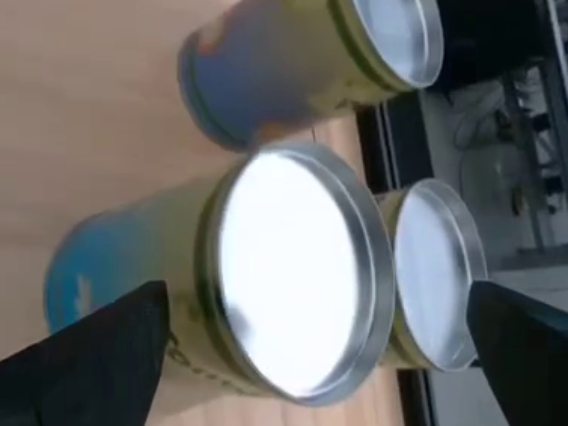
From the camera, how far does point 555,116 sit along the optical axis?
2284mm

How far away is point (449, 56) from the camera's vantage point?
7.100ft

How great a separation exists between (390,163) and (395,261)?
26.4 centimetres

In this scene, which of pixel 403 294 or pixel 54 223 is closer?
pixel 403 294

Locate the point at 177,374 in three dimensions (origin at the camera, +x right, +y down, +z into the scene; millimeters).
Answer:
(-29, 43, 131)

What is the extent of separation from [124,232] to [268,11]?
4.13 inches

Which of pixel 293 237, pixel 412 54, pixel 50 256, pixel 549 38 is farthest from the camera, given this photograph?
pixel 549 38

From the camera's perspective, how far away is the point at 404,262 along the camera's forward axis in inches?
6.07

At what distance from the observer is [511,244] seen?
2.585 m

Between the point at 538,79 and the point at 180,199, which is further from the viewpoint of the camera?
the point at 538,79

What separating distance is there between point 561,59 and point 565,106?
0.214 m

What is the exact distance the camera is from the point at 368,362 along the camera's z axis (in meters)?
0.131

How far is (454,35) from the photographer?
2.111 meters

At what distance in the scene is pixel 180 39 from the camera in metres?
0.236

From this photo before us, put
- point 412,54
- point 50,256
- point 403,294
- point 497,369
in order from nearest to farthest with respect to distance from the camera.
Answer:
point 497,369, point 403,294, point 50,256, point 412,54

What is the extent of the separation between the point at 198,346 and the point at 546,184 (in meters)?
2.954

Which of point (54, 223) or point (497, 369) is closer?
point (497, 369)

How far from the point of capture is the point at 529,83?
251.1cm

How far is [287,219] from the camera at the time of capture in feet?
0.405

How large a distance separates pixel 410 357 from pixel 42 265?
12.8 cm

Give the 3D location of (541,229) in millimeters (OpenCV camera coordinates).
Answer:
(1393, 90, 2643)

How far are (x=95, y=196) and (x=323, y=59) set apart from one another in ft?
0.332

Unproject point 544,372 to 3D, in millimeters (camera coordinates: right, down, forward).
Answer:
(44, 27, 82)
